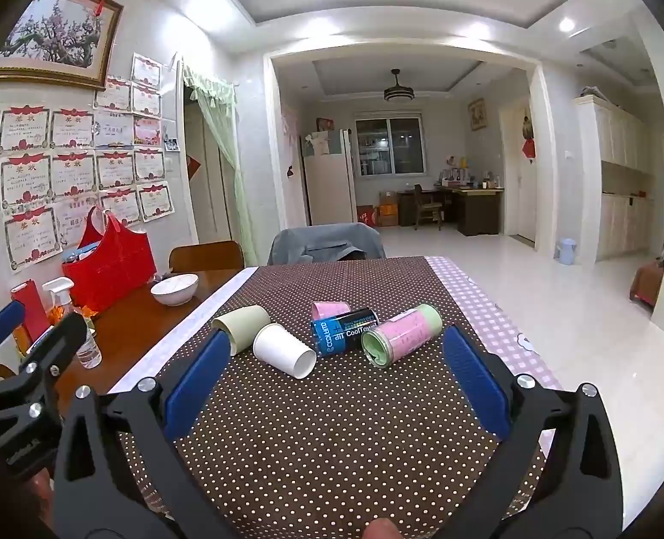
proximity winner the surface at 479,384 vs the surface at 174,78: the surface at 479,384
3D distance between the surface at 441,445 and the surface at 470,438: 38 mm
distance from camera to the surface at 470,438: 235 mm
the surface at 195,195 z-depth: 2269 mm
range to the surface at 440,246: 3318 mm
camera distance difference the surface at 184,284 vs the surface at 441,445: 544 mm
